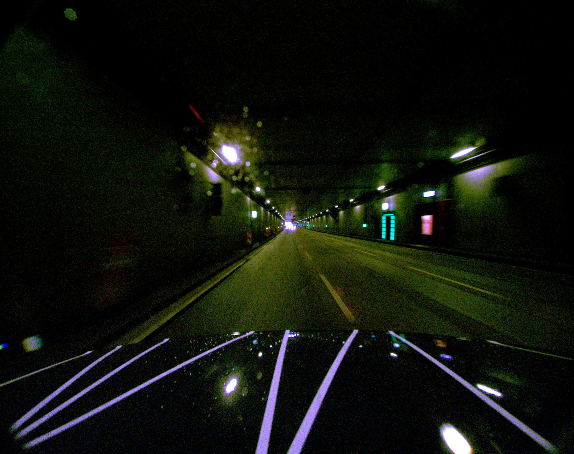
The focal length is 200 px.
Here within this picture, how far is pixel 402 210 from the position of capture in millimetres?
16071

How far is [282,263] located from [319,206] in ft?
93.0

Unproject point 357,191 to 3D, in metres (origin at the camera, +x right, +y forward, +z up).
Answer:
(7.21, 20.96, 3.93)

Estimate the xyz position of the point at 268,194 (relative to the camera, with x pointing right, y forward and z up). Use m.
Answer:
(-2.05, 21.46, 3.64)

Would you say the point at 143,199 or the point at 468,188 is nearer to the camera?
the point at 143,199

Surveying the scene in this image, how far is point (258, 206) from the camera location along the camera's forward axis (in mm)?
22185

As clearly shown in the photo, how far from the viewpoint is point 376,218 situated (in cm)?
2071

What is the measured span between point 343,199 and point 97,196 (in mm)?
26656

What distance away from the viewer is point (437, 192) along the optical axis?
40.3 ft

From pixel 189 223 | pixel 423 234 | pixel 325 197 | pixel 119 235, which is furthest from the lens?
pixel 325 197

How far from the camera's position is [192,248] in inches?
285

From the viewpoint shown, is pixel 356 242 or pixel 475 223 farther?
pixel 356 242

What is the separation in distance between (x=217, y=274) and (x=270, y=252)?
665cm

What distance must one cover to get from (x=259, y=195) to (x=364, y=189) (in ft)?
35.2

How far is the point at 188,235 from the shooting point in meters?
6.97

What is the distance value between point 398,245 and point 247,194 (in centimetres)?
1225

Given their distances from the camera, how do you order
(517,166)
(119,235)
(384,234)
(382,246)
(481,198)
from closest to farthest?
1. (119,235)
2. (517,166)
3. (481,198)
4. (382,246)
5. (384,234)

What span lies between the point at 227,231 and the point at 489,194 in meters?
12.8

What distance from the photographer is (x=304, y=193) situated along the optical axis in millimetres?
20988

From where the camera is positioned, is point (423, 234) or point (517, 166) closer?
point (517, 166)

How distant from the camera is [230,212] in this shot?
1208 cm

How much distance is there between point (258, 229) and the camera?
22653 millimetres

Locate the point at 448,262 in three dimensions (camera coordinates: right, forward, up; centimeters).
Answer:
(630, 794, -132)
